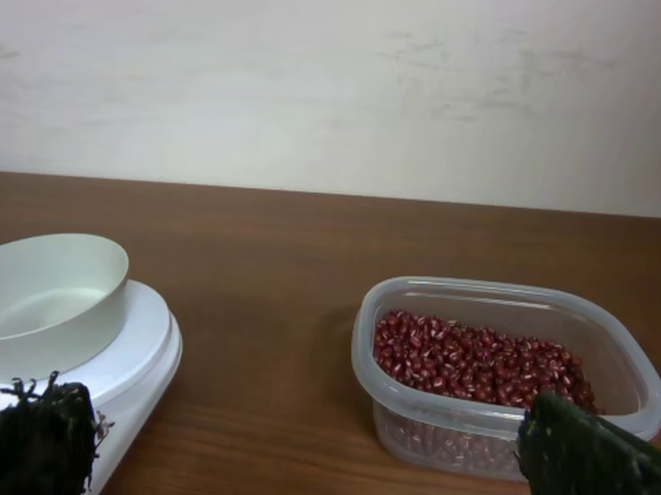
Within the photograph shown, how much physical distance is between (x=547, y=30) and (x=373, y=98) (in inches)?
8.08

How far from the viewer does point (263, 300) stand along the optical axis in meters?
0.411

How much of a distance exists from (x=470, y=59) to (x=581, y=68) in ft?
0.413

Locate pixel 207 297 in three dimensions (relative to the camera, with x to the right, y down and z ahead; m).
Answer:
(-0.115, 0.047, 0.412)

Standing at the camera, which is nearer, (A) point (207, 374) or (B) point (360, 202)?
(A) point (207, 374)

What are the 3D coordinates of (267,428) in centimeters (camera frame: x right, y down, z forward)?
(-4.1, 11.8, 29.0)

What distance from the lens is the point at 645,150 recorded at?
55.6 centimetres

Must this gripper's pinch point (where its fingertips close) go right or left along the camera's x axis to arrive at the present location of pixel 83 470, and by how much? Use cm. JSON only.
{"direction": "left", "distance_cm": 4.6}

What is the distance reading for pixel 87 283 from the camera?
1.100ft

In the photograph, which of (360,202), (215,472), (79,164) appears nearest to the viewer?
(215,472)

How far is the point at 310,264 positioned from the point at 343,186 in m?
0.192

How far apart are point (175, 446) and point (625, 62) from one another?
0.595 meters

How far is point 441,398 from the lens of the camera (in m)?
0.221

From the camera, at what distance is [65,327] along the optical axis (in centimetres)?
24.7

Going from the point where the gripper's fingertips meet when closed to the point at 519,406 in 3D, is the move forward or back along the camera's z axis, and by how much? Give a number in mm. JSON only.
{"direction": "forward", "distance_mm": 158}

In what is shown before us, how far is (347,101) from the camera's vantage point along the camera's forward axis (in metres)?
0.568

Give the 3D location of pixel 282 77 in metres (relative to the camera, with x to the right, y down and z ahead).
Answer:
(-0.061, -0.216, 0.564)

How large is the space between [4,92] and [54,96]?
77 mm

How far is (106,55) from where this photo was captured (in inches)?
22.64

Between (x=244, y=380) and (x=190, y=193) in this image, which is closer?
(x=244, y=380)

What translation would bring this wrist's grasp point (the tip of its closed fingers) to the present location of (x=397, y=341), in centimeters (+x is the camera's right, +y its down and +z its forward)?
(4.5, 2.4, 18.7)

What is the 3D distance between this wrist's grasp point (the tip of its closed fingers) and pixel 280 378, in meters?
0.244

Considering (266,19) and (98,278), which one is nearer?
(98,278)

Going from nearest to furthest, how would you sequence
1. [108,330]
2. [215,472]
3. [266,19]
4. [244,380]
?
[215,472] → [108,330] → [244,380] → [266,19]

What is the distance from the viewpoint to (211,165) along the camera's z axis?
63.2 cm

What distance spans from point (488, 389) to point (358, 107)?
1.345ft

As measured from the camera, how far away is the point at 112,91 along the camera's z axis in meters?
0.597
